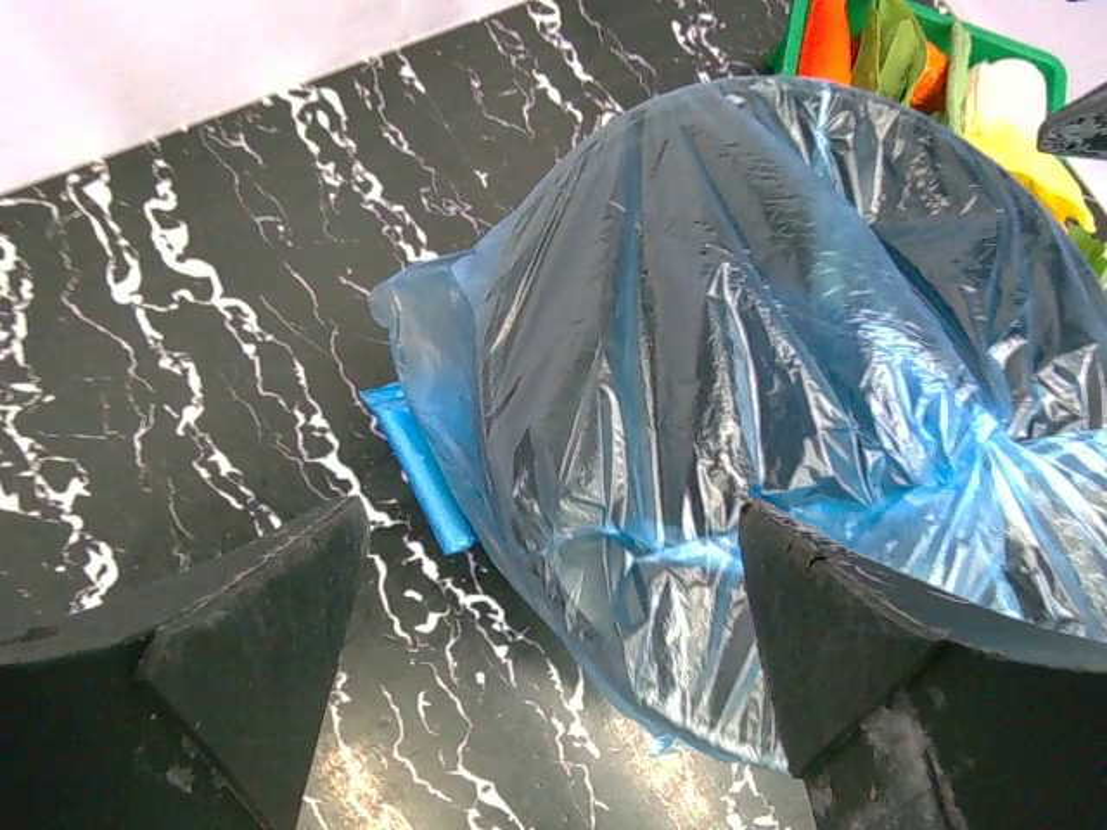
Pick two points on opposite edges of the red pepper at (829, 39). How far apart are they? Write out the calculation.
Physical size ≈ 3.6 cm
Endpoints: (804, 36), (850, 43)
Apparent size = sqrt((850 - 804)^2 + (43 - 36)^2) = 47 px
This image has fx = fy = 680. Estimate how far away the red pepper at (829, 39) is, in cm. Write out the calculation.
Depth = focal length * physical size / apparent size = 680 * 3.6 / 47 = 52.1 cm
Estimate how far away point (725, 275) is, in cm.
21.4
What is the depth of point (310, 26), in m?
0.479
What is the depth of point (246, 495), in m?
0.436
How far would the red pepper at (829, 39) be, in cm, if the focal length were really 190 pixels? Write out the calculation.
Depth = focal length * physical size / apparent size = 190 * 3.6 / 47 = 14.6 cm
